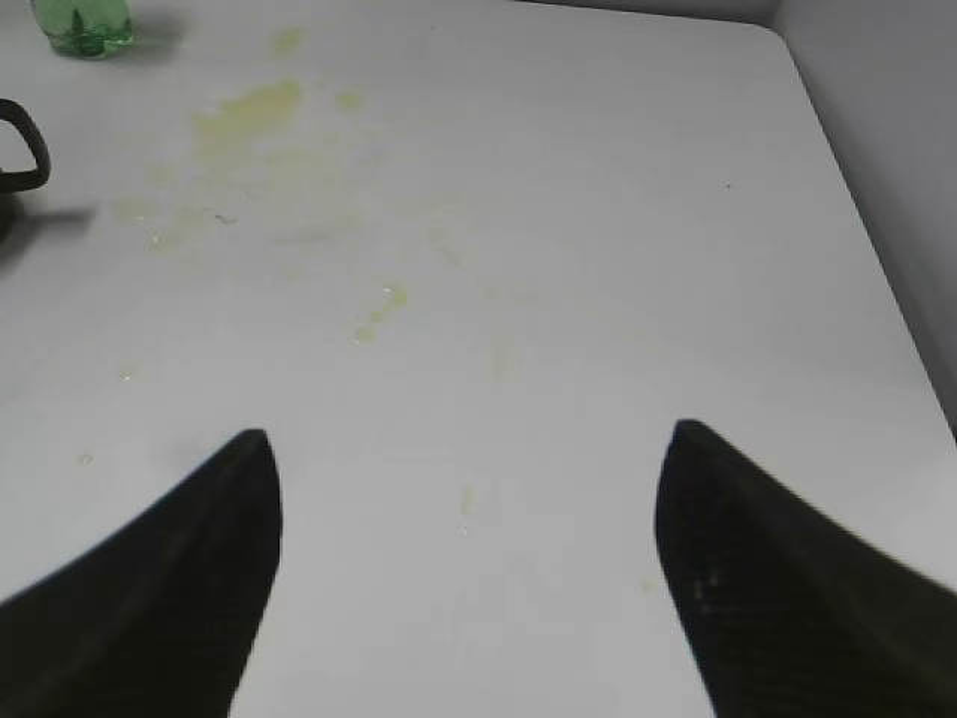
The in-plane displacement between the gripper axis and the mug handle amounts to 230 millimeters to the left and 19 millimeters up.
For the fingertips to be even with the mug handle, the arm must advance 295 millimeters.
